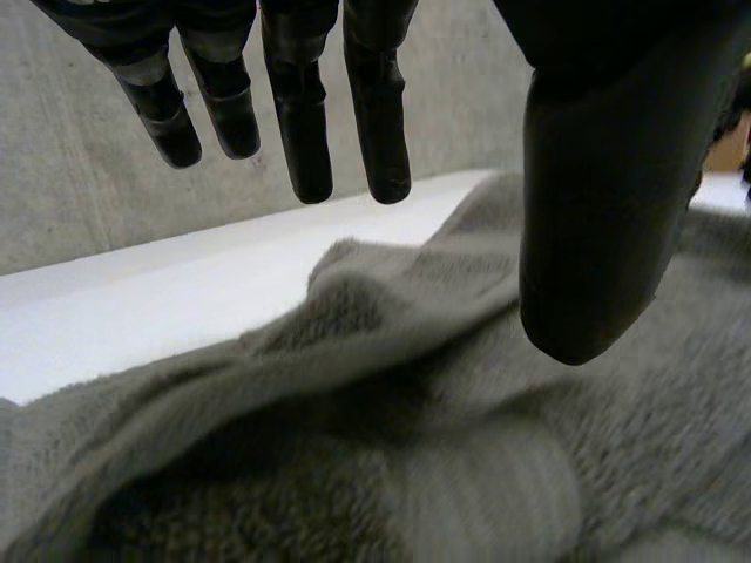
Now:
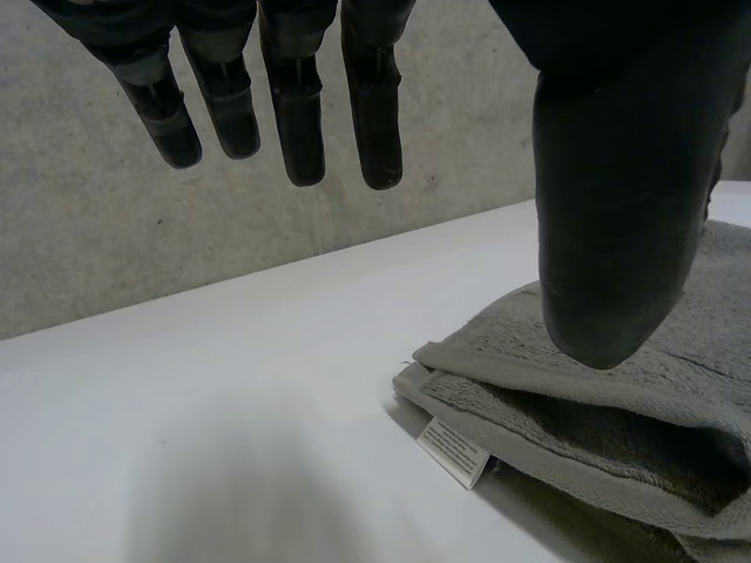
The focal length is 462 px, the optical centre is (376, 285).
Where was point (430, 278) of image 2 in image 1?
[221, 276]
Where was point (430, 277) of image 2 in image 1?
[221, 275]
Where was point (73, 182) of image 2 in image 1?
out of view
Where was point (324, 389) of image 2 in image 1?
out of view
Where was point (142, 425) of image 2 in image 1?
out of view
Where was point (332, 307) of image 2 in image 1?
[58, 322]
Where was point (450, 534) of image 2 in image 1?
out of view
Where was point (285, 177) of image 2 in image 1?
[40, 147]
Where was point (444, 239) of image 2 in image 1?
[266, 231]
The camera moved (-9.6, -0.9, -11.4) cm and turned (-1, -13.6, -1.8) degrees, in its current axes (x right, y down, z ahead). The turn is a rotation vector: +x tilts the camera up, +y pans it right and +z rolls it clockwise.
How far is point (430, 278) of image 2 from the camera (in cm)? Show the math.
Same point in image 1: (221, 276)
Lens distortion: small
Without the rotation = (221, 276) rotated by (1, 13.6, 1.8) degrees = (336, 266)
Parallax in x = 336 - 430 = -94 px
Pixels from centre = 336 - 376 = -40 px
Depth = (focal length * move right - pixels from centre * move ahead) / parallax = (462 * (-9.6) - (-40) * (-11.4)) / (-94) = (-4435.2 - 456) / (-94) = -4891.2 / (-94) = 52.0 cm
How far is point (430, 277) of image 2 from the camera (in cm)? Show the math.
Same point in image 1: (221, 275)
Lens distortion: small
Without the rotation = (221, 275) rotated by (1, 13.6, 1.8) degrees = (336, 265)
Parallax in x = 336 - 430 = -94 px
Pixels from centre = 336 - 376 = -40 px
Depth = (focal length * move right - pixels from centre * move ahead) / parallax = (462 * (-9.6) - (-40) * (-11.4)) / (-94) = (-4435.2 - 456) / (-94) = -4891.2 / (-94) = 52.0 cm
